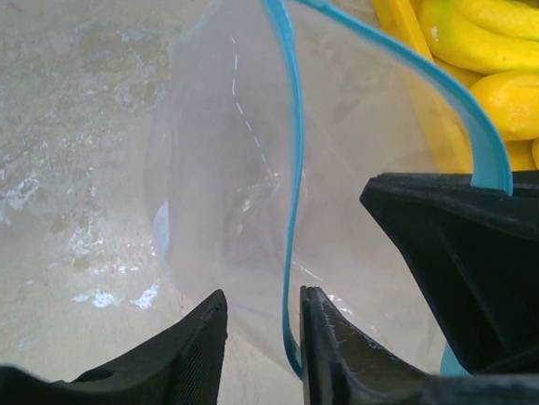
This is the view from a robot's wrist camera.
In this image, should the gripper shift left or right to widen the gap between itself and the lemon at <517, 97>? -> Left
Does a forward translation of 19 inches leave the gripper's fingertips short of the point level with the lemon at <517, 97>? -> No
